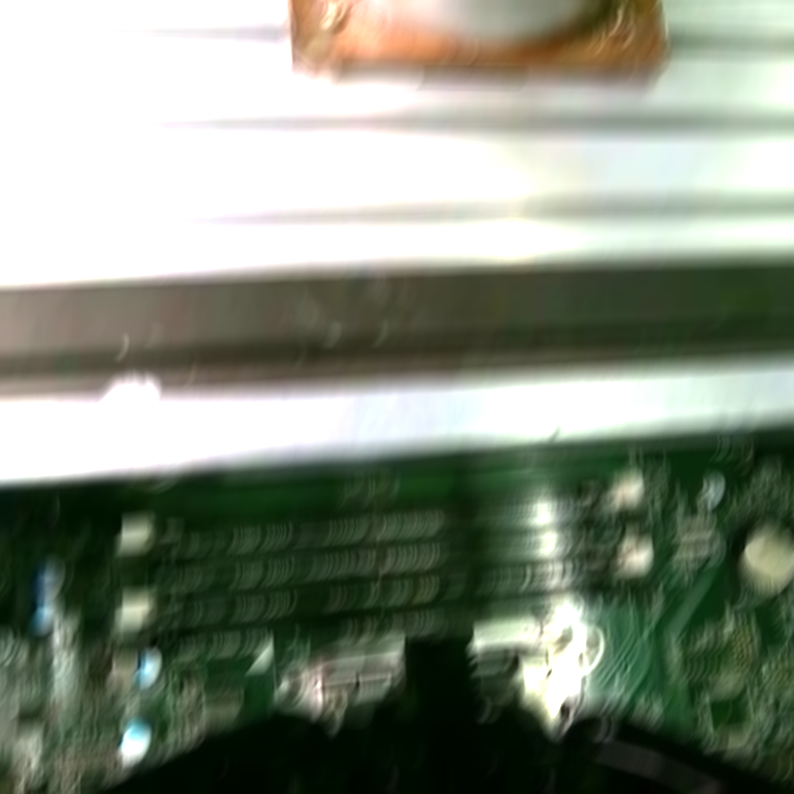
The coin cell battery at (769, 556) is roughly 20 mm across.
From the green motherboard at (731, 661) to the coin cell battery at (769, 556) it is 38 mm.
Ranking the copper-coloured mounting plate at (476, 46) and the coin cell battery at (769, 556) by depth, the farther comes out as the copper-coloured mounting plate.
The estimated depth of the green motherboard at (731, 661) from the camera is 221 mm.
